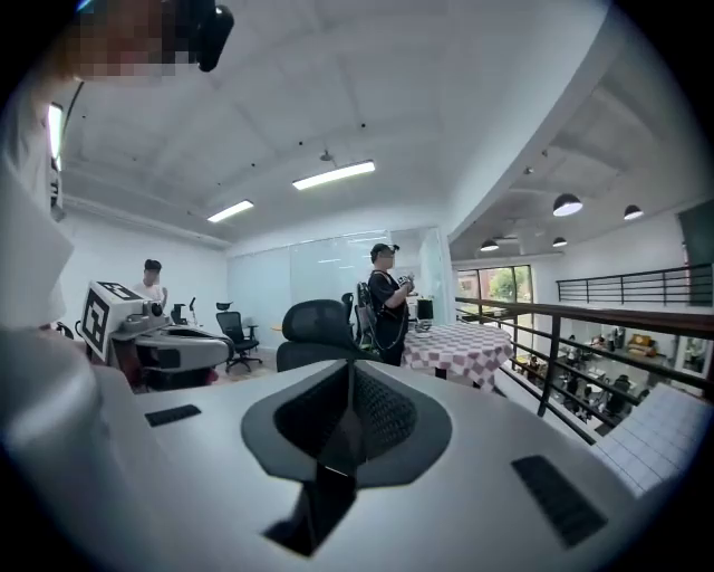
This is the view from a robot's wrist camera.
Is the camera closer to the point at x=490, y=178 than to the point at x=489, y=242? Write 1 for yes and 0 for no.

1

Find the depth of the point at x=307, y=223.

~3.74 m

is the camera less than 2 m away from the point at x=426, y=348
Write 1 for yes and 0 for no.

1

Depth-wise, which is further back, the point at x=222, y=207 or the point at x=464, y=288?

the point at x=464, y=288

